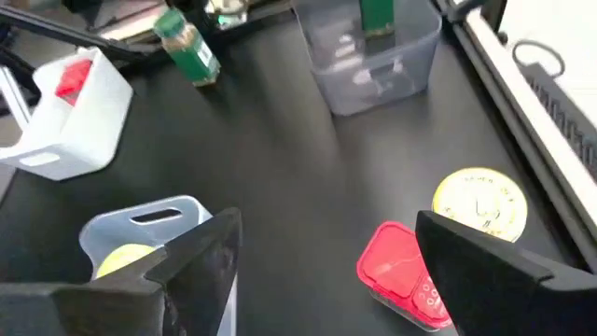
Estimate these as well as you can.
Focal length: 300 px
Question: Would a small rightward shift of the gripper, as seen by the wrist camera, take it away from or toward the red lid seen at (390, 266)?
Answer: toward

Question: When packing items in order from the camera's right side to its left side, would the gripper be packed after the red lid?
Answer: yes

